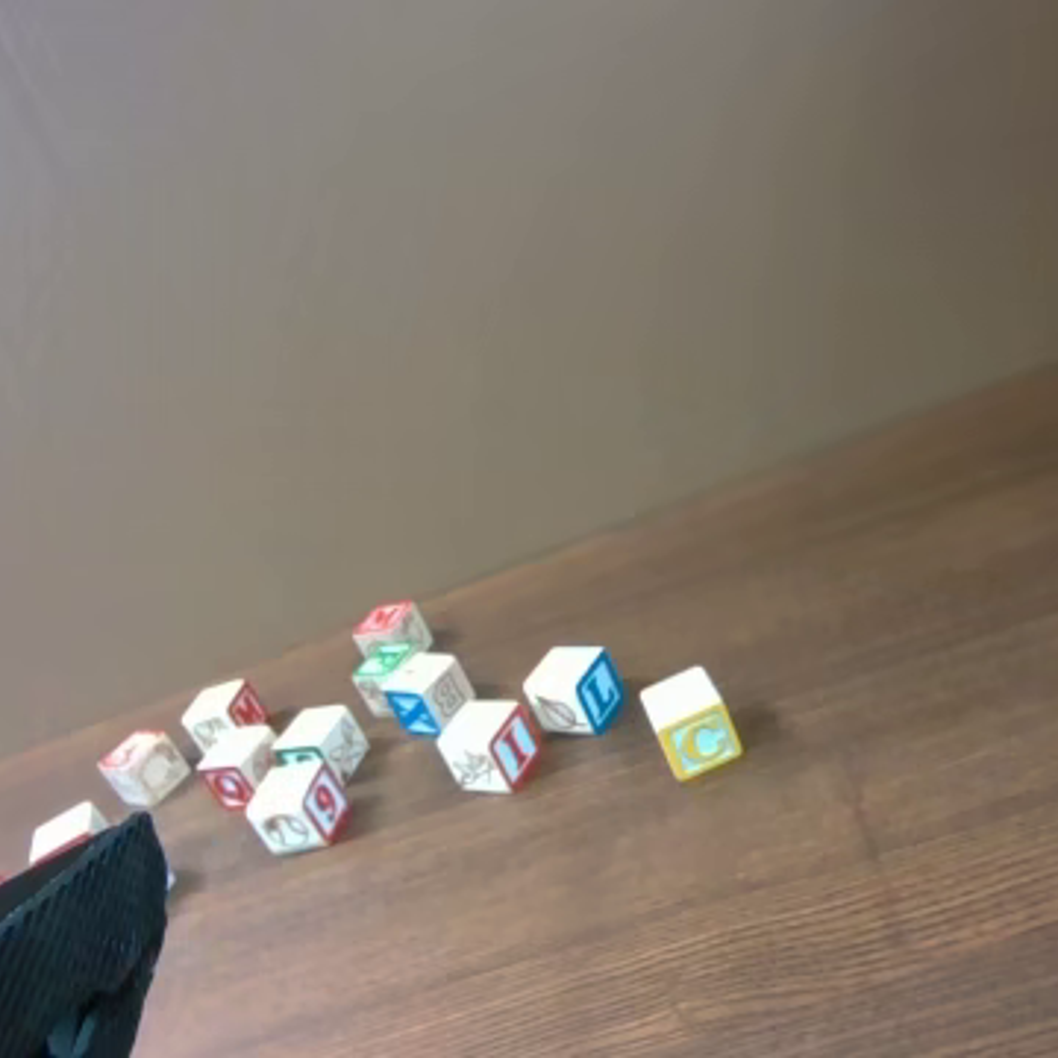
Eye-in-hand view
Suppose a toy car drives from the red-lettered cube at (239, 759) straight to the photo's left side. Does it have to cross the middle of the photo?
no
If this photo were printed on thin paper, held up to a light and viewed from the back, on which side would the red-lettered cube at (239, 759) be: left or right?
right
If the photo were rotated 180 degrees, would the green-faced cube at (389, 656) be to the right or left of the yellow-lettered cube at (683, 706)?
right
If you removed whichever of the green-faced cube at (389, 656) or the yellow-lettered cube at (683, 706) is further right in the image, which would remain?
the green-faced cube
